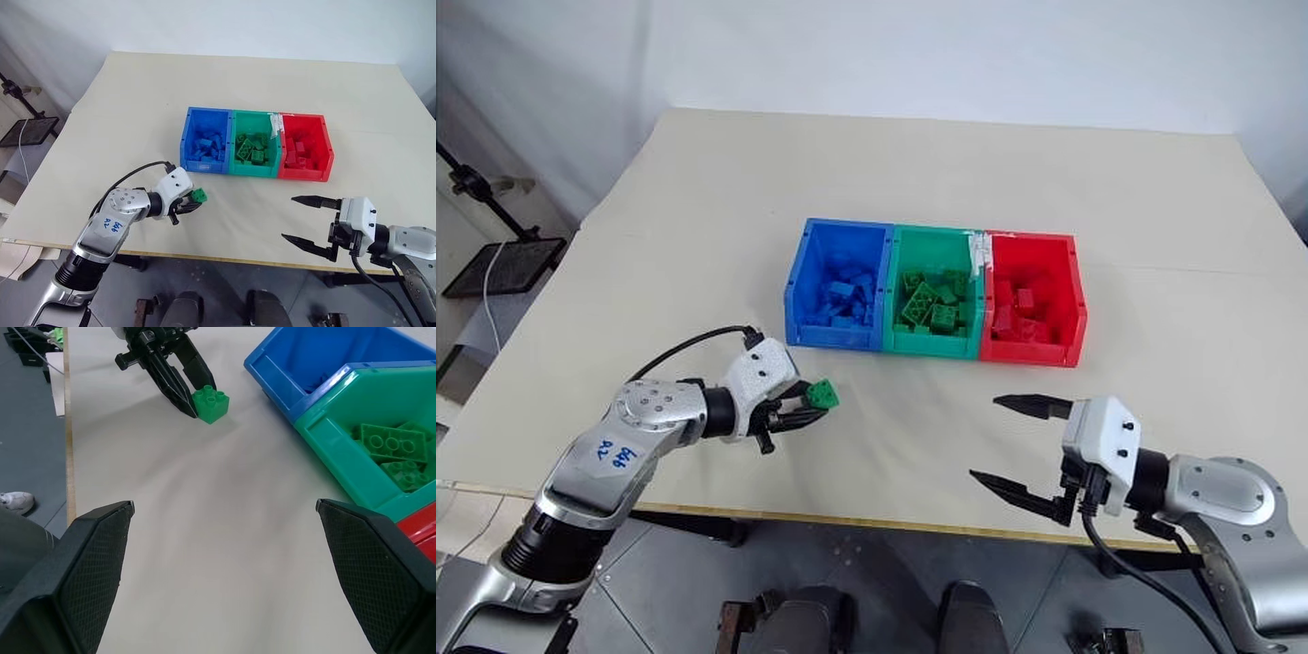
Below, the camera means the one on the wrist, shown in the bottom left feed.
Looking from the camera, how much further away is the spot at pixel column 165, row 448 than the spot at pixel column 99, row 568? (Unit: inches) 7.0 in.
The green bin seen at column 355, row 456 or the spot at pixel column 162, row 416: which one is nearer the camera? The green bin seen at column 355, row 456.
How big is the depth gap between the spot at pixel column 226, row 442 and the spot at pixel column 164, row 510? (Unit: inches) 2.3 in.
